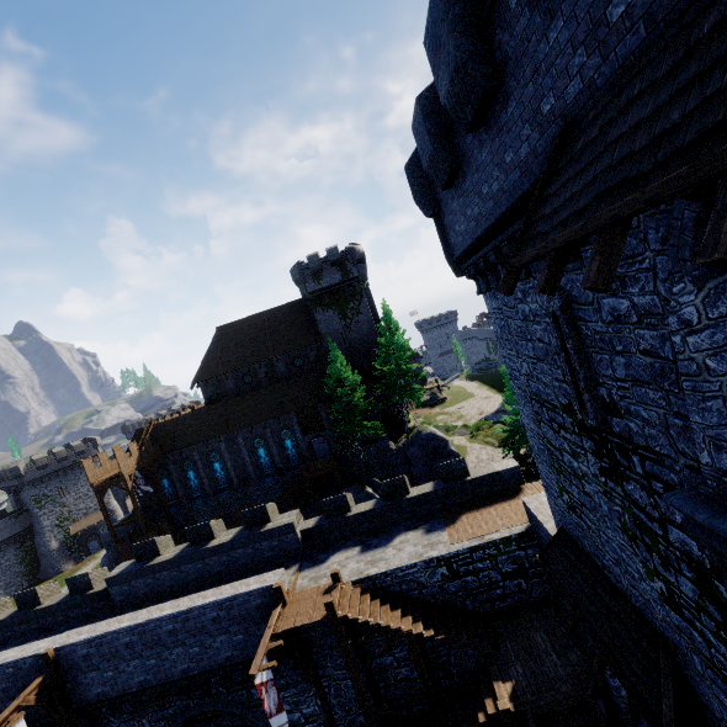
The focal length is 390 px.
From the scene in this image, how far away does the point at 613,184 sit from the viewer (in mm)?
3239

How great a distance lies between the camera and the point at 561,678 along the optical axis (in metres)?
12.3

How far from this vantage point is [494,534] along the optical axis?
1572 cm

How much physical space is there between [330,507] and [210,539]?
637cm

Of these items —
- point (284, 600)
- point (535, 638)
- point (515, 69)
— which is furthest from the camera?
point (284, 600)

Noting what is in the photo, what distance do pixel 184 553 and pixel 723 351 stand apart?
21.9 m

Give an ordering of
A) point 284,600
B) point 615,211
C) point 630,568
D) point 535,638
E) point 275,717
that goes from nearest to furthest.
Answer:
point 615,211 → point 630,568 → point 275,717 → point 535,638 → point 284,600

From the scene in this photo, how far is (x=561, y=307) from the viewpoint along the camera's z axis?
22.7ft

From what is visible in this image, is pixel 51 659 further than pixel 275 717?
Yes

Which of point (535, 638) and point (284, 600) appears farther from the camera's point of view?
point (284, 600)

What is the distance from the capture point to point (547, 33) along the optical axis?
4391 mm

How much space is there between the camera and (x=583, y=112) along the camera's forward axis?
425 centimetres

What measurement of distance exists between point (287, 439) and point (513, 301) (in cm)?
3480

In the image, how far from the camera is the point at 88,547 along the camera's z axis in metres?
61.9

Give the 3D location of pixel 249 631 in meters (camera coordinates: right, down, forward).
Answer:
(-4.47, 10.48, 15.68)

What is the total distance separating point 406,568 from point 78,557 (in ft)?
220

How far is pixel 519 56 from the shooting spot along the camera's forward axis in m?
5.08

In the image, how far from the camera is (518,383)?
1141 centimetres

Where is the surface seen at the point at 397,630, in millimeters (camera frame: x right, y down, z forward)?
(1181, 9286, 13970)

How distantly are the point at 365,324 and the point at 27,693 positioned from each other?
34608 millimetres

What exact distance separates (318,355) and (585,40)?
3986 centimetres

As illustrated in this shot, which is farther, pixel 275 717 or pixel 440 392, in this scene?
pixel 440 392

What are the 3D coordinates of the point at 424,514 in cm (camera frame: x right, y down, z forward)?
(291, 719, 1901)
